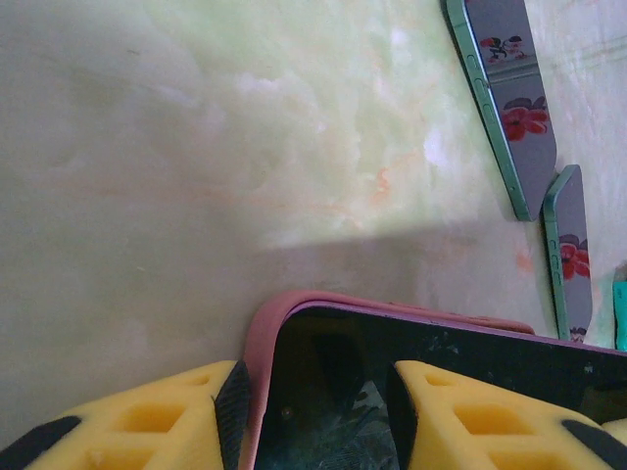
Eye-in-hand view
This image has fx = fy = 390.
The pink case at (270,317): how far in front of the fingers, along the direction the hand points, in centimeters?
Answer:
Around 0.6cm.
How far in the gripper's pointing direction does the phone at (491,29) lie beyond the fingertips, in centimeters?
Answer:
Around 13.6cm.
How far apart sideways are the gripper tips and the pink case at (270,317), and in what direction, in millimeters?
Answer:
12mm left.
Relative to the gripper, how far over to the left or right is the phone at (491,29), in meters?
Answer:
0.080m right.
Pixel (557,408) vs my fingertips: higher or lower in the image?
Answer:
Lower.
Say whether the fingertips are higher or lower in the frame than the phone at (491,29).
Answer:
Lower.
